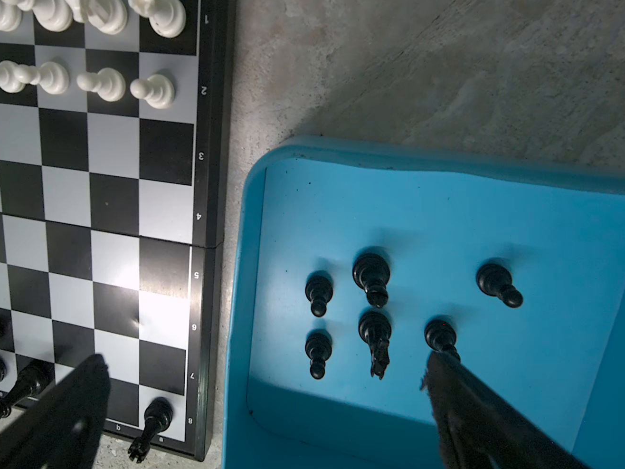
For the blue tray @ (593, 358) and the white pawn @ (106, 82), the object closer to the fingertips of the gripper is the white pawn.
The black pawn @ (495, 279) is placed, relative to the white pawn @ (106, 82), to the right in this shot.
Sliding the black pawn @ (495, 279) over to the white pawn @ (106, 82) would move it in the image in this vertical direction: up.
